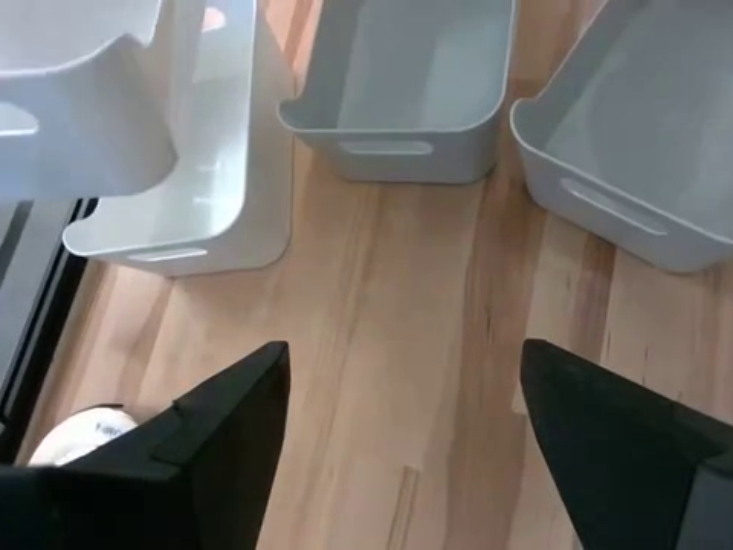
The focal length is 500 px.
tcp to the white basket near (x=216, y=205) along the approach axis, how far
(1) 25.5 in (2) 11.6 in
(2) 11.6 in
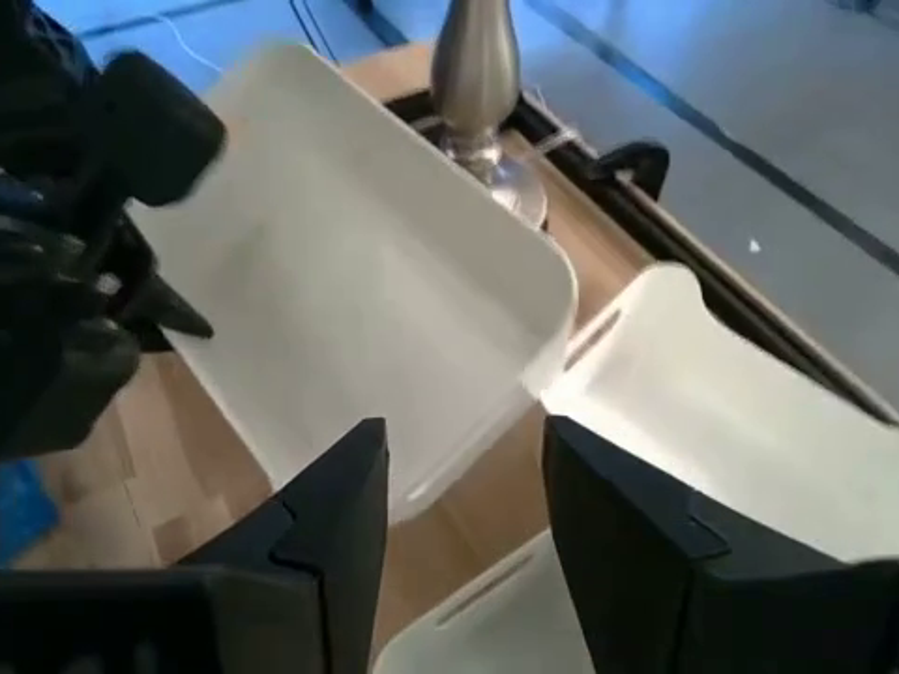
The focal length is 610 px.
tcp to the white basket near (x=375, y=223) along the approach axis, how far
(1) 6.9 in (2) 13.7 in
(1) 6.9 in
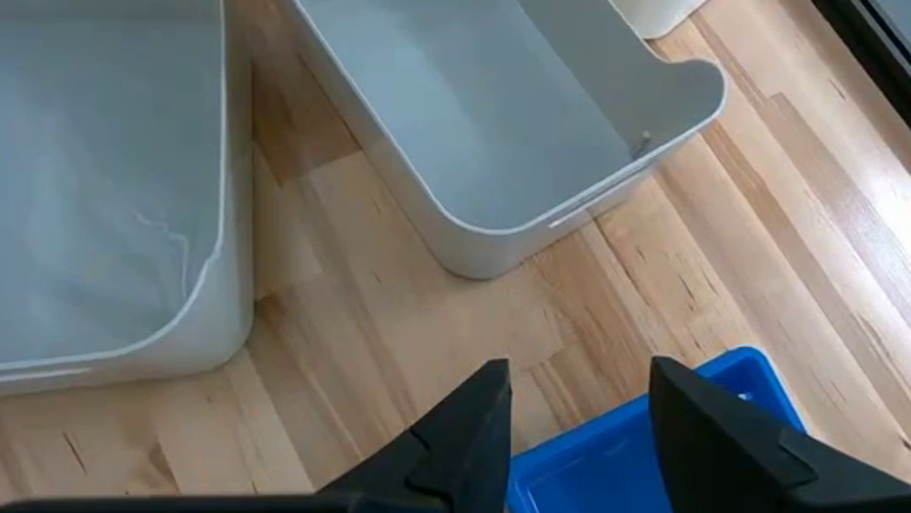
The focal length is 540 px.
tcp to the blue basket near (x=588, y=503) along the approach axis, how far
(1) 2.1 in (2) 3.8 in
(2) 3.8 in
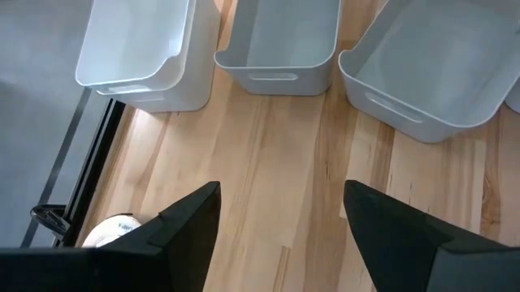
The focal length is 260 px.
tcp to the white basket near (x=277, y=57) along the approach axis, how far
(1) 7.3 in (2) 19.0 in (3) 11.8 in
(3) 11.8 in
